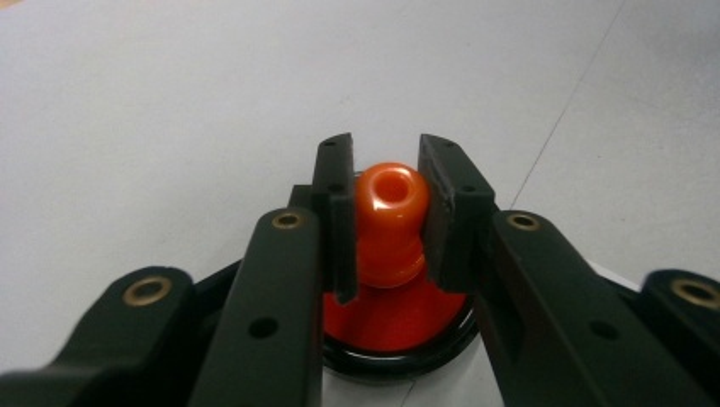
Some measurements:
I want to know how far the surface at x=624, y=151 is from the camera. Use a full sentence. The surface at x=624, y=151 appears at a camera distance of 154 millimeters.
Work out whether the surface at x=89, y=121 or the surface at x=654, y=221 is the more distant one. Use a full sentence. Of the surface at x=89, y=121 and the surface at x=654, y=221, the one sitting further away is the surface at x=89, y=121.
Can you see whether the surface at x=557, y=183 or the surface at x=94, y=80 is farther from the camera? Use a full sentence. Of the surface at x=557, y=183 and the surface at x=94, y=80, the one farther from the camera is the surface at x=94, y=80.
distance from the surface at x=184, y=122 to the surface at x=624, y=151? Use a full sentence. Measured in 3D, the distance from the surface at x=184, y=122 to the surface at x=624, y=151 is 188 millimeters.
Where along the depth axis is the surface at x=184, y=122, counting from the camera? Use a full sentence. From the viewpoint of this photo, the surface at x=184, y=122 is 159 millimeters away.
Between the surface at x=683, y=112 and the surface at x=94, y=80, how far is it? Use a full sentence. The distance separating the surface at x=94, y=80 and the surface at x=683, y=112 is roughly 280 millimeters.
